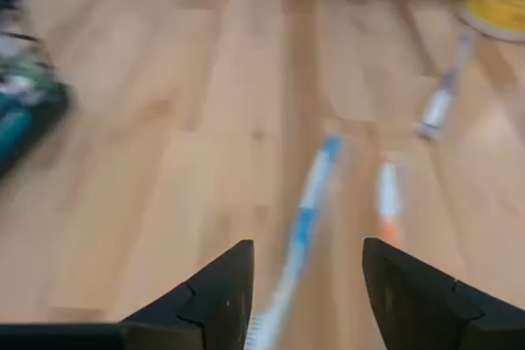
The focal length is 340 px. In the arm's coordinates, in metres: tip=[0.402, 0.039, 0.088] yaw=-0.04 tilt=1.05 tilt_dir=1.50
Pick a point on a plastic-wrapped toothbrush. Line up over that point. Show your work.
Plastic-wrapped toothbrush: at (266, 325)
Where the gripper would land: (292, 338)
Gap right in the image ≈ -0.014 m
Gap up in the image ≈ 0.003 m
Image right, in the arm's axes = (cos(yaw), sin(yaw)) = (cos(-0.04), sin(-0.04)) = (0.999, -0.040)
Image up, in the arm's axes = (-sin(yaw), cos(yaw)) = (0.040, 0.999)
Move = gap right × image right + gap up × image up = -0.014 × (0.999, -0.040) + 0.003 × (0.040, 0.999) = (-0.014, 0.004) m
Target = tip + move = (0.402, 0.039) + (-0.014, 0.004) = (0.388, 0.043) m
Length of the move = √((-0.014)² + 0.004²) = 0.015 m
Lined up already (within 0.02 m)? 0.015 < 0.02, so yes
